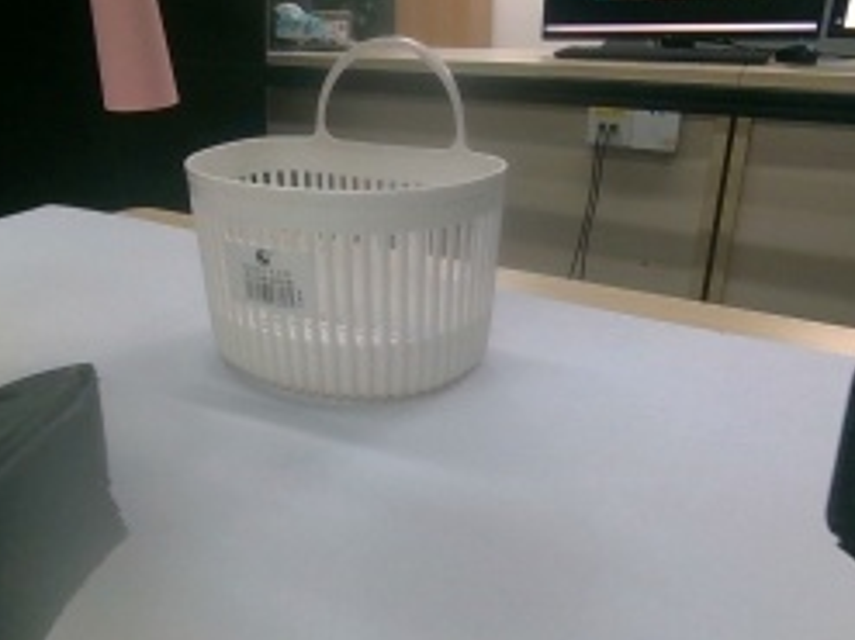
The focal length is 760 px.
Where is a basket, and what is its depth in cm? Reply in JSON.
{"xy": [347, 226], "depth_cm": 31.2}
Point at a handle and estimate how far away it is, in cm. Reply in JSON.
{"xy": [403, 43], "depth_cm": 39.0}
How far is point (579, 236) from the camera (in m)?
1.562
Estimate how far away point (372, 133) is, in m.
1.694
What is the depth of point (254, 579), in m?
0.244
